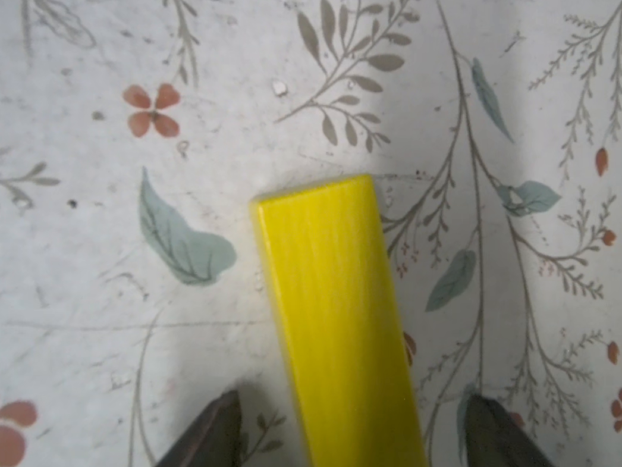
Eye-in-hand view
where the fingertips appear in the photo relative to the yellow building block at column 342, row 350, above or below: below
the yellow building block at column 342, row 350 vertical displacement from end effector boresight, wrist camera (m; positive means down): -0.018
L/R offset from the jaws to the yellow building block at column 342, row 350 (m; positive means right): -0.005
